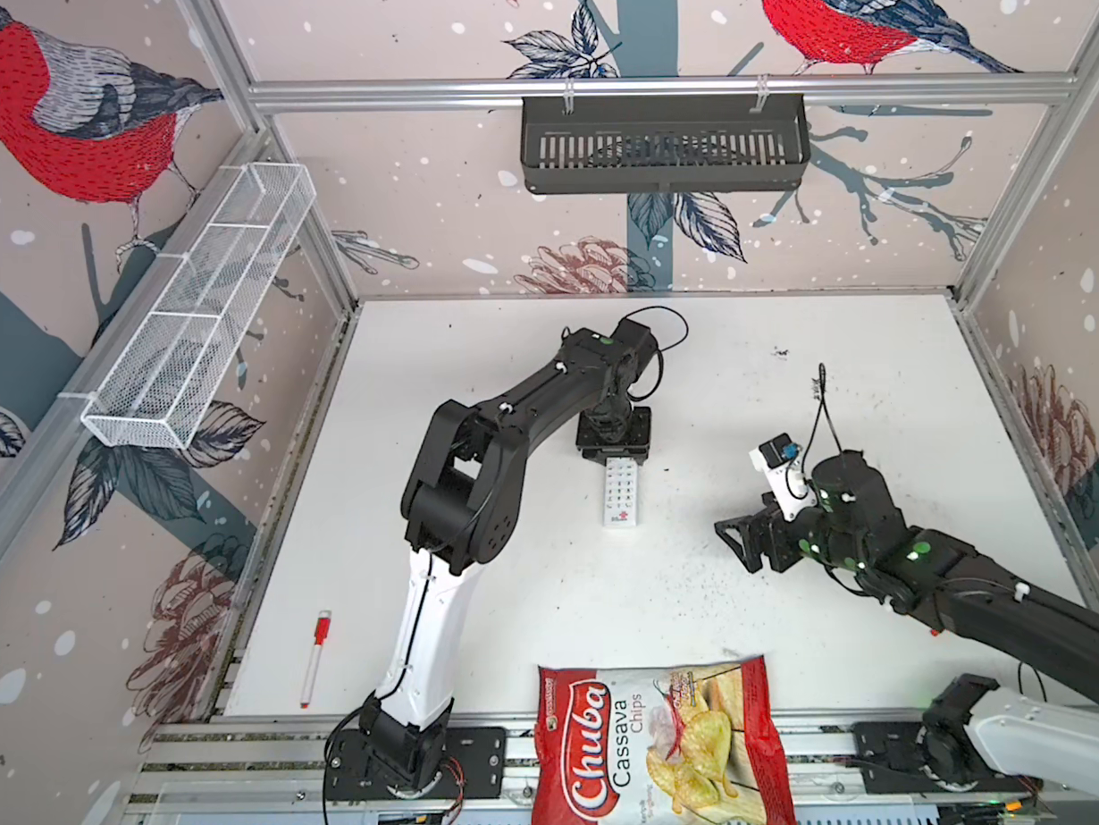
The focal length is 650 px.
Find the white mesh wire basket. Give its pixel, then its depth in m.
(171, 359), 0.749 m
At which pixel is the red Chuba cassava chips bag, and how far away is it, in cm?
(622, 754), 71.4 cm
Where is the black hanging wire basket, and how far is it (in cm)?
(566, 148), 97.3 cm
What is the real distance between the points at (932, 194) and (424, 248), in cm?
92.1
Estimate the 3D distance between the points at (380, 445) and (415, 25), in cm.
63.2
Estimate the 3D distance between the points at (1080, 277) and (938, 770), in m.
0.694
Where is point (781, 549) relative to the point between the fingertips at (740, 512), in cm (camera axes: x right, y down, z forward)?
2.8, 1.6, -10.4
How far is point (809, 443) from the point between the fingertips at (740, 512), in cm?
15.7
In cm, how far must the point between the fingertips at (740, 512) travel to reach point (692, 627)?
16.5
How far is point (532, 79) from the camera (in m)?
0.997
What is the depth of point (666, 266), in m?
1.254
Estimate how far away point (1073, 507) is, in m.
0.992
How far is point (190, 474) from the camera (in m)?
0.861
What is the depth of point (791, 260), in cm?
124.1
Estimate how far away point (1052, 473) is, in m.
1.029
